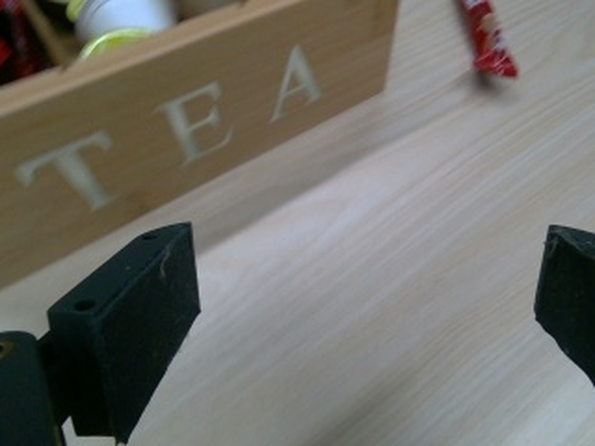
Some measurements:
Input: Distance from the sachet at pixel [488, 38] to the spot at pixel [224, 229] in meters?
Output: 0.197
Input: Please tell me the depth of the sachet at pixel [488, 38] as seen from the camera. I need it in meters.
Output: 0.239
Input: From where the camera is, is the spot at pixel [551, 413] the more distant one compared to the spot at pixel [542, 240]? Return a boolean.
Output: false
